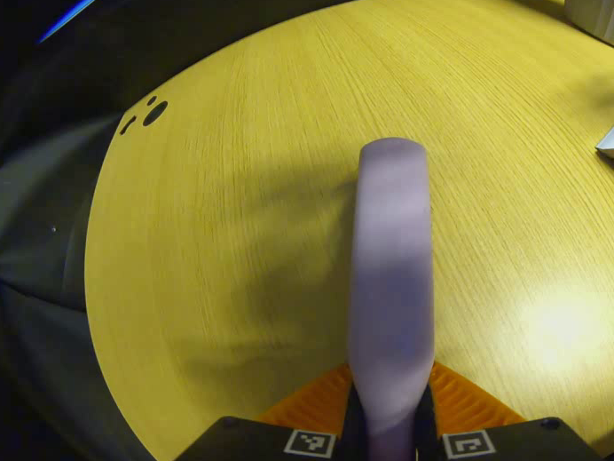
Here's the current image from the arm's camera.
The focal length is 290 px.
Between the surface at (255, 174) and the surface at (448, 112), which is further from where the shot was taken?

the surface at (255, 174)

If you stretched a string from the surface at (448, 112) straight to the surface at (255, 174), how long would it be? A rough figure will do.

0.15 m

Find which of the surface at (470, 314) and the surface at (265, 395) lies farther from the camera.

the surface at (265, 395)

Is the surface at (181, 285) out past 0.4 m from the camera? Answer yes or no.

no

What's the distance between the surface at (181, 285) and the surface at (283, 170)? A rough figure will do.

0.13 m

